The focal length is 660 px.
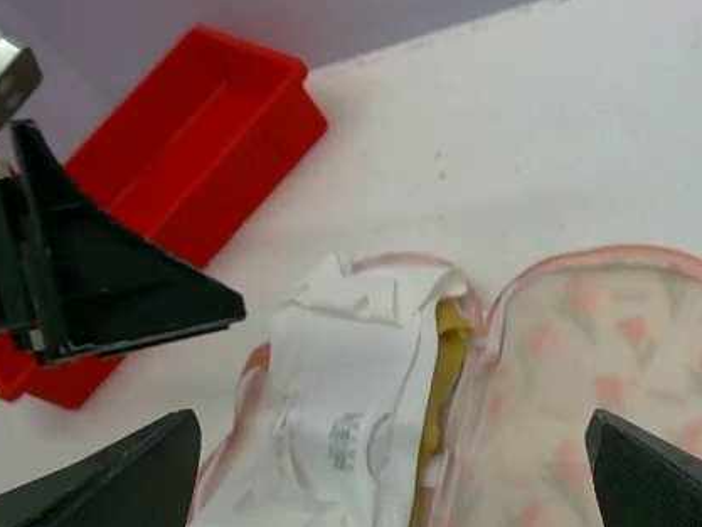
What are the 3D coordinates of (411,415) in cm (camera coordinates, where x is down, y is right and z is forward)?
(9.3, 3.7, 40.1)

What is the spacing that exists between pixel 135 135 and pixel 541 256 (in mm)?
592

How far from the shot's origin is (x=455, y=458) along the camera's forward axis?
409 millimetres

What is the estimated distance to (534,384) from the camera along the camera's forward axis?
417mm

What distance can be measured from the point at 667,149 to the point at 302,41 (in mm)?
502

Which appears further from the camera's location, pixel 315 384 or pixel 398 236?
pixel 398 236

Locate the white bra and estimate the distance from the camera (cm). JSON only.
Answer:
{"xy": [330, 470], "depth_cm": 40.2}

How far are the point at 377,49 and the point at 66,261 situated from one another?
59.2cm

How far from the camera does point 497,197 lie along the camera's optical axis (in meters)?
0.535

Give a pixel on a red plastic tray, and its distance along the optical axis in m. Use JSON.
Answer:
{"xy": [179, 150], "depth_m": 0.873}

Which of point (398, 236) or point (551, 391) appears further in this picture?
point (398, 236)

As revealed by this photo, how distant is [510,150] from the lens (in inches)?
21.97

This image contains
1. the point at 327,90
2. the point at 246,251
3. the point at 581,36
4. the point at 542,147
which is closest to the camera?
the point at 542,147

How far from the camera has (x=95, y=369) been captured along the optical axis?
0.673 metres

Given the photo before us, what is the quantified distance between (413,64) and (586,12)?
0.181 meters

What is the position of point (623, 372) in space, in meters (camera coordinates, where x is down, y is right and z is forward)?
(0.067, 0.167, 0.392)

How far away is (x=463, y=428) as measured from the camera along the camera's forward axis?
0.418 metres

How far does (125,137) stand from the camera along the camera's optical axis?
2.857 feet

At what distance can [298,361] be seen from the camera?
47.2 cm
